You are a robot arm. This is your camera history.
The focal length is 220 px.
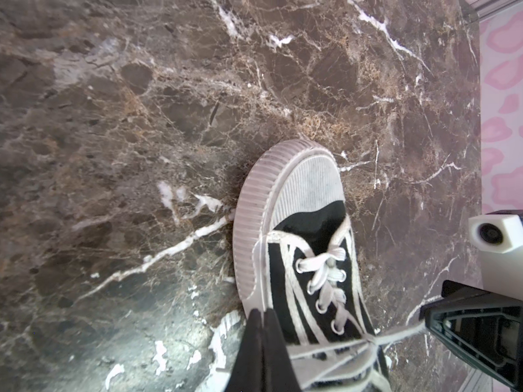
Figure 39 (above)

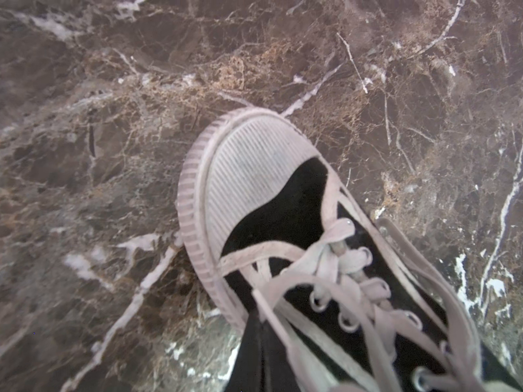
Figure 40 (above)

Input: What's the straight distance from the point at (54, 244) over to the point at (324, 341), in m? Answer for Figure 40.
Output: 0.136
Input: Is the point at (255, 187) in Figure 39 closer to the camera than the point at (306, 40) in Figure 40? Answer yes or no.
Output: yes
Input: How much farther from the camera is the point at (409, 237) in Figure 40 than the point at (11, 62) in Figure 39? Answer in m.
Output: 0.084
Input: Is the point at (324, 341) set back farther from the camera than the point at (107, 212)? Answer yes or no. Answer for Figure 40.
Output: no
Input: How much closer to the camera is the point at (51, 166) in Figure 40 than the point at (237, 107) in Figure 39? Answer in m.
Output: 0.053
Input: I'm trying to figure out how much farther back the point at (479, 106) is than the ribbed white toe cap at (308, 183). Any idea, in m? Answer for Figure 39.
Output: 0.324
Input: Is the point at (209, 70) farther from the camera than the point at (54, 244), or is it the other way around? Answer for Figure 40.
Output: point at (209, 70)
